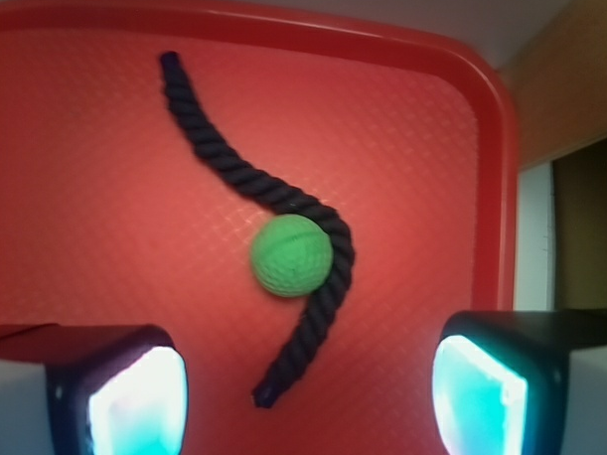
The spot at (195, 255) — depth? 18.0 cm.
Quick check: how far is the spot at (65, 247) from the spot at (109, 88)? 9.7 cm.
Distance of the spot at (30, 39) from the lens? 18.5 cm.
